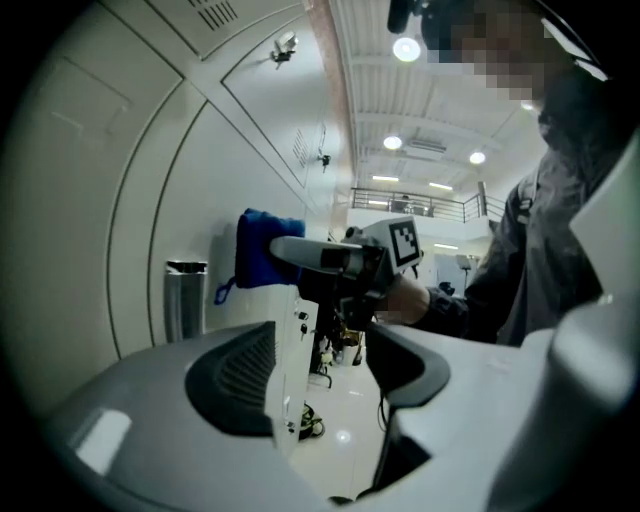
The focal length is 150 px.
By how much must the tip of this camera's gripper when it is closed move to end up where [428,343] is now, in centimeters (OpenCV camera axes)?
(3.7, -1.6, -6.0)

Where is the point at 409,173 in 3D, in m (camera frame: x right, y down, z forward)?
(2.859, -2.638, 4.175)

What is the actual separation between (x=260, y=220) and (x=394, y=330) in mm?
140

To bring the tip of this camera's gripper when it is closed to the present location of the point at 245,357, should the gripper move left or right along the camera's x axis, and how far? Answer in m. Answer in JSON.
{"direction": "left", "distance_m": 0.043}

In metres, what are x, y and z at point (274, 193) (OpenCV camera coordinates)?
(-0.077, -0.099, 0.229)

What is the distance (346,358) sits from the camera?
4.902 ft

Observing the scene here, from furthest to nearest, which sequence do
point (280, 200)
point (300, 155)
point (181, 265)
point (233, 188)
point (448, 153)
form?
point (448, 153) → point (300, 155) → point (280, 200) → point (233, 188) → point (181, 265)

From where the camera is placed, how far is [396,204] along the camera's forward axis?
4.117 metres

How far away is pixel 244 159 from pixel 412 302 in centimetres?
30.1

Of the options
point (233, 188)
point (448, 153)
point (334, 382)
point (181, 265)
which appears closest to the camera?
point (181, 265)

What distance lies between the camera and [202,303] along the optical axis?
0.412 feet

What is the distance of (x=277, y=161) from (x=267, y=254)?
0.170 meters

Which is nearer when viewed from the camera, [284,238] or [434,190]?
[284,238]

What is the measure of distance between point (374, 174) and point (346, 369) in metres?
5.275

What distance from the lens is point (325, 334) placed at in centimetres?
133.9

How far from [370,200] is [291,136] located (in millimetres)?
4607

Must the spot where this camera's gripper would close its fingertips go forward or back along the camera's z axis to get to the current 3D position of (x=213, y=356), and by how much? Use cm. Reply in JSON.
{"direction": "back", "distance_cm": 6.7}

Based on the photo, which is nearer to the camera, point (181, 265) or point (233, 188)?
point (181, 265)

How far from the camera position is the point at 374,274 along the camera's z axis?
164 millimetres

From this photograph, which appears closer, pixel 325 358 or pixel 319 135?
pixel 319 135

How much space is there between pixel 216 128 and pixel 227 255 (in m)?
0.137

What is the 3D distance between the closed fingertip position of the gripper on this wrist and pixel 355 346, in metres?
1.799

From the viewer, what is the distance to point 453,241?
365.6 centimetres

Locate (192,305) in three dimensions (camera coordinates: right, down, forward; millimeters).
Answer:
(-123, 49, 114)

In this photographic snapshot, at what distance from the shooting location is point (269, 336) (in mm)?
81

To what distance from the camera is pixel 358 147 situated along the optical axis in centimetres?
410.7

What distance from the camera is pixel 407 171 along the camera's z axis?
4148 mm
